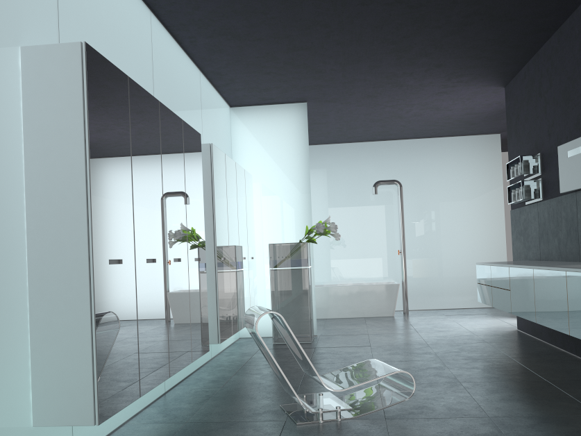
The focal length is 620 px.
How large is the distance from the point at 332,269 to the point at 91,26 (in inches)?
379

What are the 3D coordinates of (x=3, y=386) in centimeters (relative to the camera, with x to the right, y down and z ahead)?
(-153, 90, 325)

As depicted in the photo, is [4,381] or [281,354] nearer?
[4,381]

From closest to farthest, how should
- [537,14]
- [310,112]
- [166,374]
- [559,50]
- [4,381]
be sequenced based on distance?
[4,381] → [166,374] → [537,14] → [559,50] → [310,112]

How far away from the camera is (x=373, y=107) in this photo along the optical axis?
34.9 ft

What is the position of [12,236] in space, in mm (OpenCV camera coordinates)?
(-1551, 103, 3432)

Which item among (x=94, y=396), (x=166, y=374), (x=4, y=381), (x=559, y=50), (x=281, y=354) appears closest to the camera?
(x=4, y=381)

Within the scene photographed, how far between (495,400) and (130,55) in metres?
4.35

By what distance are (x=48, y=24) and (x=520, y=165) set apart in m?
6.13

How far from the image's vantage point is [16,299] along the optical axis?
3430 mm

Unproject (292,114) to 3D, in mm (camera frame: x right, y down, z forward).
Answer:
(34, -1679, 10049)

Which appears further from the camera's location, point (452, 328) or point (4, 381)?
point (452, 328)

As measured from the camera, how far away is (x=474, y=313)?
12.2 m

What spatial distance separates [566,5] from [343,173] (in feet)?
24.6

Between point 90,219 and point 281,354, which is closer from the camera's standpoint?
point 90,219

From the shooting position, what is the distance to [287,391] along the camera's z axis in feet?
16.5

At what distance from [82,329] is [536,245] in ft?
21.5

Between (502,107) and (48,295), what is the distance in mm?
9437

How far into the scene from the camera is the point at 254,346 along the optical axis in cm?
896

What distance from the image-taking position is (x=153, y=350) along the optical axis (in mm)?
4487

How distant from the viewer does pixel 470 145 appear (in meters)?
13.5

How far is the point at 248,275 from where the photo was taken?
871 centimetres

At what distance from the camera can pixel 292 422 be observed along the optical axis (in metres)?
4.68
